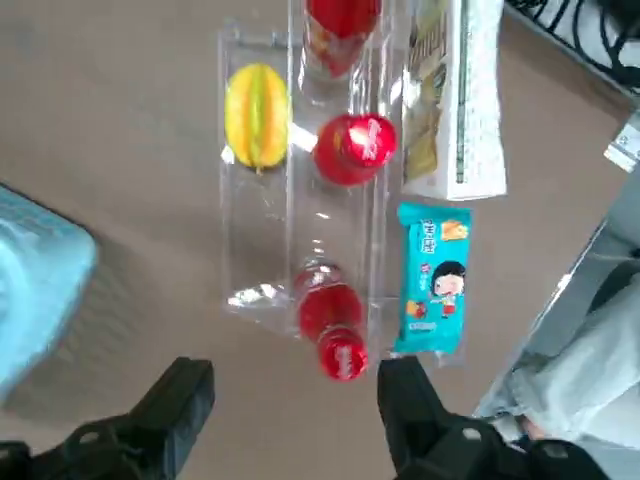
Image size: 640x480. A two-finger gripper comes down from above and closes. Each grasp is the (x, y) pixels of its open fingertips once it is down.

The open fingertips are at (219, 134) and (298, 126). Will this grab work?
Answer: No

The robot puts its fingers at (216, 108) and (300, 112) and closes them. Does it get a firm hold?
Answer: Yes

